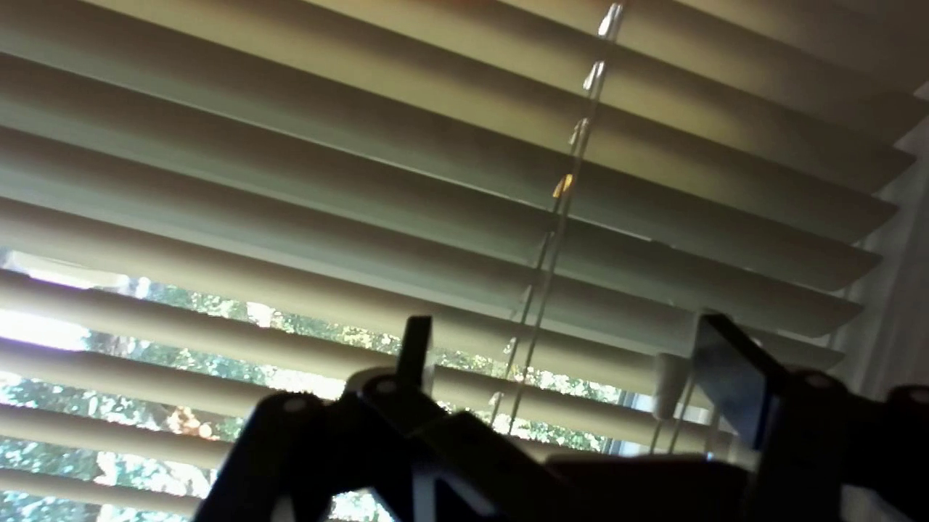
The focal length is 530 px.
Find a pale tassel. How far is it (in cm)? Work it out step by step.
Pixel: (670, 385)
Edge pixels: (669, 419), (673, 354)
Size in the image = sqrt((673 - 669)^2 + (419 - 354)^2) = 65 px
Real size: about 2.6 cm
Distance = focal length * real size / size in the image = 530 * 2.6 / 65 = 21.2 cm
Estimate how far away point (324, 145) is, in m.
0.17
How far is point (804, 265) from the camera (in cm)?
20.4
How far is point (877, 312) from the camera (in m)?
0.21
